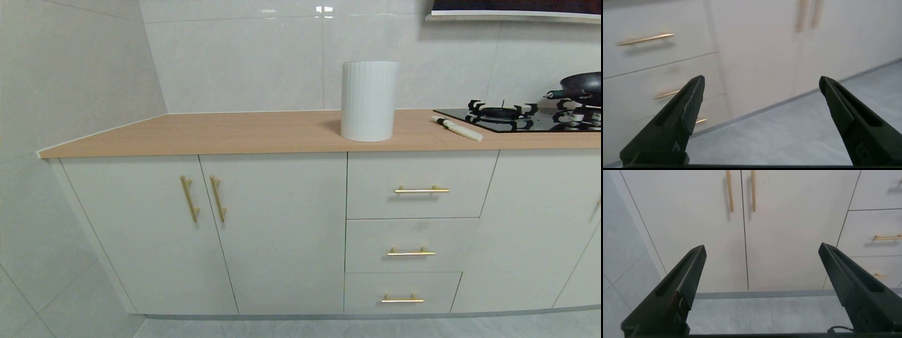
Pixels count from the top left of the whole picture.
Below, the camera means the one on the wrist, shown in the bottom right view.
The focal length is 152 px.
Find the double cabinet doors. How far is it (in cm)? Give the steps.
Location: (790, 231)
Endpoints: (648, 231), (840, 231)
Span in the image = 840 - 648 = 192 px
Actual span ≈ 79.0 cm
Distance = focal length · actual span / span in the image = 152 · 79.0 / 192 = 62.5 cm
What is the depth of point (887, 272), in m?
0.78
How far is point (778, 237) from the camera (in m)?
0.64
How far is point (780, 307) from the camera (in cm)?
87.9
